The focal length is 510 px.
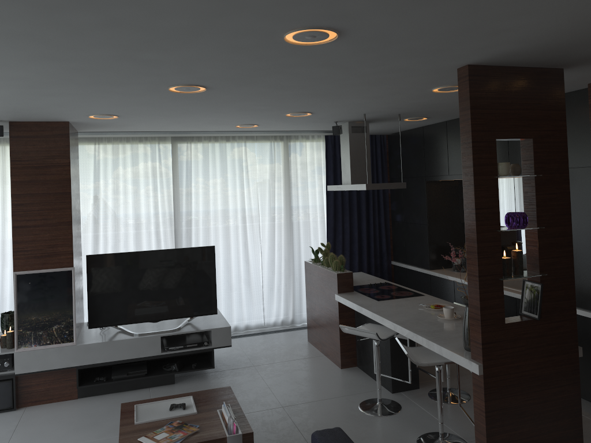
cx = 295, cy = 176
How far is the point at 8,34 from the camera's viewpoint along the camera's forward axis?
7.08ft

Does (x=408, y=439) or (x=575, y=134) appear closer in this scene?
(x=408, y=439)

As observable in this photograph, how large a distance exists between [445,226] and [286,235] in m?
2.07

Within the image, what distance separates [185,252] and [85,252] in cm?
172

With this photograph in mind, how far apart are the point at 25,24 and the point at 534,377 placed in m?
3.34

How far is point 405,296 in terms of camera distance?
16.0 feet

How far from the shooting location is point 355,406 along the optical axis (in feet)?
14.0

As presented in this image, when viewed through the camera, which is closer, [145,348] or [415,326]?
[415,326]

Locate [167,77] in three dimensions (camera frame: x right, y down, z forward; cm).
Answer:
(-78, -60, 309)

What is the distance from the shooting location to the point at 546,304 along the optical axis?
3.18 m

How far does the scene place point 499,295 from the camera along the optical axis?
3.08m

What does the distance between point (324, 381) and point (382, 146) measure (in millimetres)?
3534

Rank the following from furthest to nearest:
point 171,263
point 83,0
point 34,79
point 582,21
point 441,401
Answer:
point 171,263 → point 441,401 → point 34,79 → point 582,21 → point 83,0

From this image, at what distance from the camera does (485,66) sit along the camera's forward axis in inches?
122

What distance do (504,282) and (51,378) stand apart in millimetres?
4545

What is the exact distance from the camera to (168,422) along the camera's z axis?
3.36 metres

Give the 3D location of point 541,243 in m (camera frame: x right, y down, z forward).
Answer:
(1.53, 0.42, 3.18)

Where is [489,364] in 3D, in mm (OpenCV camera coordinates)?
(1154, 1122, 3038)

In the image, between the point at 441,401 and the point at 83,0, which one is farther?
the point at 441,401

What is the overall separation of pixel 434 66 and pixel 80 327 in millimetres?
4200

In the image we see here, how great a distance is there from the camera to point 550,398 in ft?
10.4

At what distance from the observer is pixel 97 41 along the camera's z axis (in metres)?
2.31

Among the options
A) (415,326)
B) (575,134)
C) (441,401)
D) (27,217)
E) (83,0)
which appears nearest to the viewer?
(83,0)
